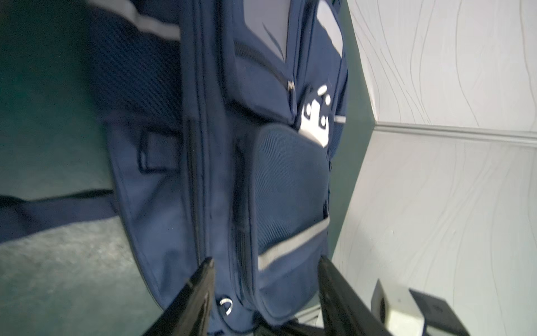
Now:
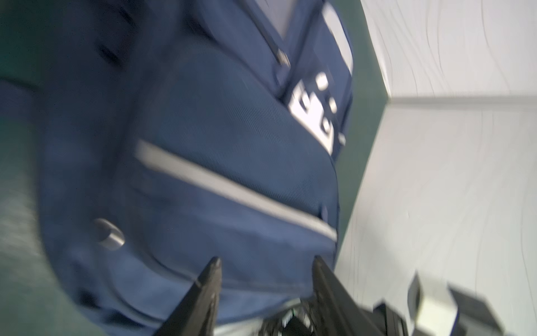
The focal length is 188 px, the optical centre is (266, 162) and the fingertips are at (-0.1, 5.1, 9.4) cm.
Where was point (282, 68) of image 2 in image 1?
[292, 95]
